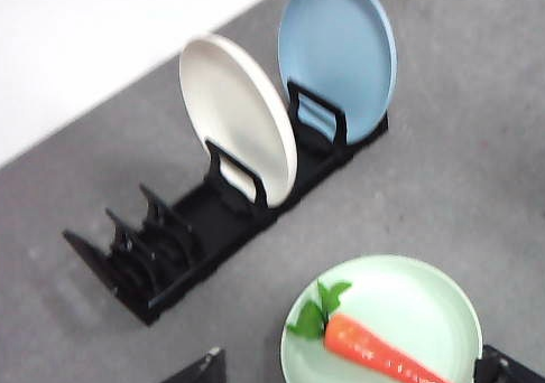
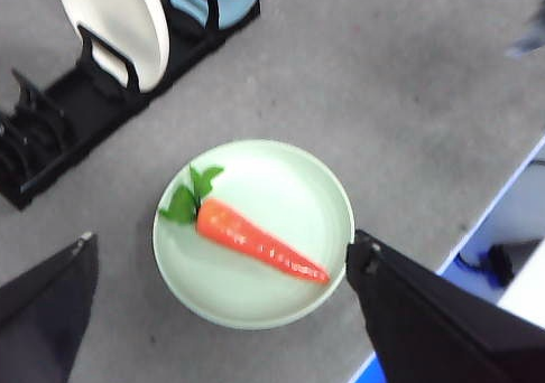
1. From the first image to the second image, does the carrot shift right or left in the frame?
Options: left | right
left
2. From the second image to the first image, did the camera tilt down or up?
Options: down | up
up
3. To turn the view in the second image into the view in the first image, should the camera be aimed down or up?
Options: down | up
up
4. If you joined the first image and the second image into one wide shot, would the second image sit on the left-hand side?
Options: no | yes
no
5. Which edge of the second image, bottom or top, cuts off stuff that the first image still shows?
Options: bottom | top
top
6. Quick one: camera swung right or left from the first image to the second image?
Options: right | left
right
